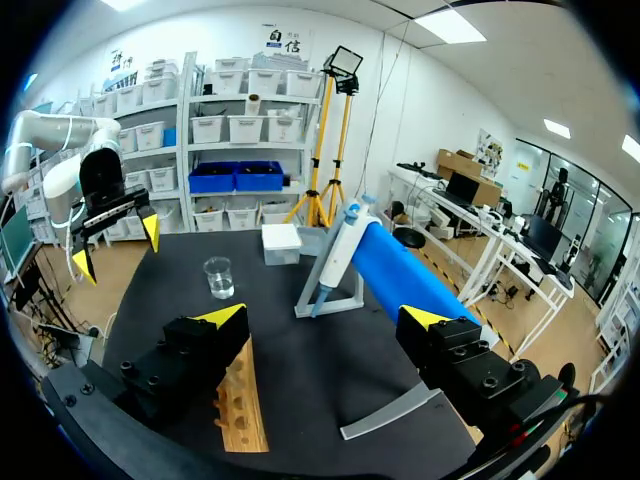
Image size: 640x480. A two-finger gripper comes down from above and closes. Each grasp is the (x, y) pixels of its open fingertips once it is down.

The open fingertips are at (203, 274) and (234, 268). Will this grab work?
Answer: Yes

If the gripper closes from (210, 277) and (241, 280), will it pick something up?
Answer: No

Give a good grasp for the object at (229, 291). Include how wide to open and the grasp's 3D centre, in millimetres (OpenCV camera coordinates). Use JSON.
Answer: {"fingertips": [[202, 278], [236, 271]], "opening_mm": 87, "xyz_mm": [-247, 95, 446]}

